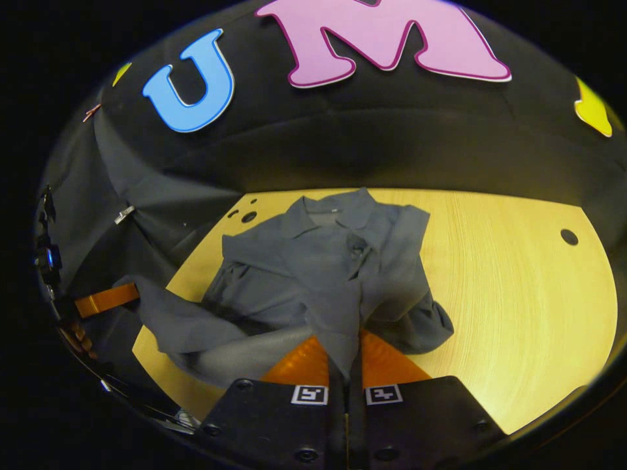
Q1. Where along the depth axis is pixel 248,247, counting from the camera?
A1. I'd estimate 42.2 cm.

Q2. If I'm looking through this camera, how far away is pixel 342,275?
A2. The depth is 31.6 cm.

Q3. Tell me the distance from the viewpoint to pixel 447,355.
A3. Pixel 447,355 sits about 18.4 cm away.

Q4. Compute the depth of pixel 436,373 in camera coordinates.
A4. 17.2 cm, roughly.

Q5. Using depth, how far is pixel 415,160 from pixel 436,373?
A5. Approximately 42.7 cm.

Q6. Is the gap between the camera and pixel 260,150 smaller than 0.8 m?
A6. Yes

